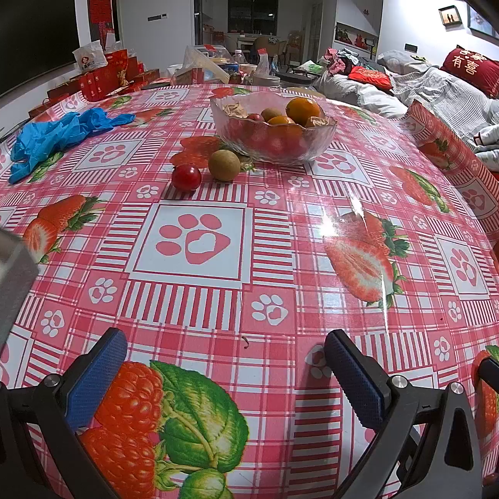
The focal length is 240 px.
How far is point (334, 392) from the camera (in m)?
0.094
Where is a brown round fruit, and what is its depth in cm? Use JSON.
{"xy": [225, 167], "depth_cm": 17.5}
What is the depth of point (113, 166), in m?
0.210
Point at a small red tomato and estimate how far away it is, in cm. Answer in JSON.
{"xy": [184, 177], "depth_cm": 16.7}
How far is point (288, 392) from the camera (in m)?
0.097
